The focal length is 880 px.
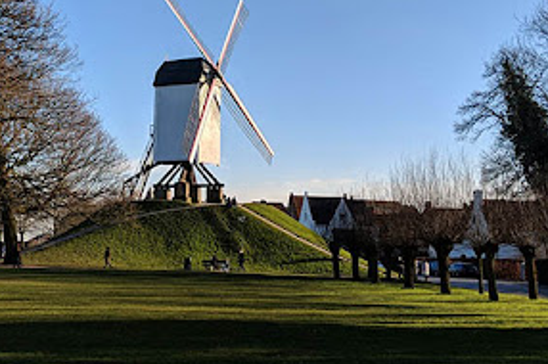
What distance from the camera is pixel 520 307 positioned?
3003cm

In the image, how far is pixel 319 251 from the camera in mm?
68143

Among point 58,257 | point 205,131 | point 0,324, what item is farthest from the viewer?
point 205,131

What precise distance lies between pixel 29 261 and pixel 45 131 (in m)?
21.7

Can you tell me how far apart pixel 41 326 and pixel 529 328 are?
11503mm

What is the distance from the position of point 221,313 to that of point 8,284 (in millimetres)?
11825

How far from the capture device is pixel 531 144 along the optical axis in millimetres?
45831

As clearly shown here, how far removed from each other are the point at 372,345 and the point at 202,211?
57.5m

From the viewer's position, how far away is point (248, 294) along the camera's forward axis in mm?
32449

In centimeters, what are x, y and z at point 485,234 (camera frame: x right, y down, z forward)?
(906, 222, 3962)

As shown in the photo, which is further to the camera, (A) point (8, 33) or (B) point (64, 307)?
(B) point (64, 307)

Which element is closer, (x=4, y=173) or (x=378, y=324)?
(x=378, y=324)

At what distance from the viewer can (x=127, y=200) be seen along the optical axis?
67.7 m

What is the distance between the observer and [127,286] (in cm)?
3369

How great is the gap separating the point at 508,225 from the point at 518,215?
0.71 meters

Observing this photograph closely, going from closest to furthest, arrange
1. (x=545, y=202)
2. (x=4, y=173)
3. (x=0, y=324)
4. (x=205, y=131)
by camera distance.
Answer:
(x=0, y=324), (x=545, y=202), (x=4, y=173), (x=205, y=131)

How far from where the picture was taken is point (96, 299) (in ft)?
81.9

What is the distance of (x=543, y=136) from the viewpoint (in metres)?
45.6

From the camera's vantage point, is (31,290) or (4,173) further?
(4,173)

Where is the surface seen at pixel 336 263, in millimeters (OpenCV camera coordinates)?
(3526, 4695, 52377)

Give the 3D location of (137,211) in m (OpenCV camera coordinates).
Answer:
(-11.35, 2.47, 72.07)

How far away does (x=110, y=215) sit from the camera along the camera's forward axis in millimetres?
65824

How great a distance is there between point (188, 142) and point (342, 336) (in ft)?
198
